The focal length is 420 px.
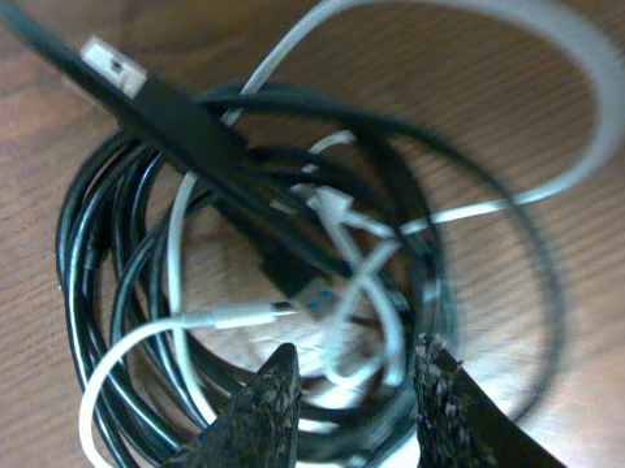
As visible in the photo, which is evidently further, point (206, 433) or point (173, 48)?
point (173, 48)

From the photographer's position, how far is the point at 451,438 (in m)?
0.064

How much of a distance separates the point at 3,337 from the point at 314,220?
123 mm

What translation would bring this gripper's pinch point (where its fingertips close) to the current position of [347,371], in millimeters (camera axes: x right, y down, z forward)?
(5, 16, 62)

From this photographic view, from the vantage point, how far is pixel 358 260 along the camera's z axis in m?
0.151

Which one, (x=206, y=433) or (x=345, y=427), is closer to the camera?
(x=206, y=433)

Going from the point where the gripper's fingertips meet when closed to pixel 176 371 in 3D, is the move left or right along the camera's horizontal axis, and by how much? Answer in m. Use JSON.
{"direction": "left", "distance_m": 0.055}

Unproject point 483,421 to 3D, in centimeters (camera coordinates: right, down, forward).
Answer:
(2.5, 2.7, 5.9)

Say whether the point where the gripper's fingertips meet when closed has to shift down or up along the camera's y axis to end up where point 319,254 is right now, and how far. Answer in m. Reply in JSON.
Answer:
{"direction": "up", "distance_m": 0.028}

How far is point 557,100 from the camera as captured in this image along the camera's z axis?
154 mm

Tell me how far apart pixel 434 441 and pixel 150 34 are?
0.543 feet

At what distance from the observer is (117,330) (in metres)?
0.151

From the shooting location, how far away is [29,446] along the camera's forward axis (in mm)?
163

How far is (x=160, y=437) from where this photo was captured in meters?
0.153

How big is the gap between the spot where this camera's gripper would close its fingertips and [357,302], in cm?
6.2

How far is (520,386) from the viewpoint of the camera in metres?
0.153

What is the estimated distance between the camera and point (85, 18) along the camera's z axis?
16.5cm

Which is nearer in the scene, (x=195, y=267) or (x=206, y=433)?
(x=206, y=433)

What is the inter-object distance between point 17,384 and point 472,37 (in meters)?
0.214

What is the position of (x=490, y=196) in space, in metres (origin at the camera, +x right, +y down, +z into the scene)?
(0.068, -0.014, 0.155)

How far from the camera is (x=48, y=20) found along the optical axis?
16.6cm

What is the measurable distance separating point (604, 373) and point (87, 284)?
0.195 metres

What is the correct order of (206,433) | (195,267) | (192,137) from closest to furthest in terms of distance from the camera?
(206,433) → (192,137) → (195,267)

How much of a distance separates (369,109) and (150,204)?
0.292ft

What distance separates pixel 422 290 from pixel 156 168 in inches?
4.10

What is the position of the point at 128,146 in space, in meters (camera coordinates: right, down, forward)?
(-0.065, -0.031, 0.155)

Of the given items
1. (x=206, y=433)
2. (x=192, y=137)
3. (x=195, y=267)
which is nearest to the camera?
(x=206, y=433)
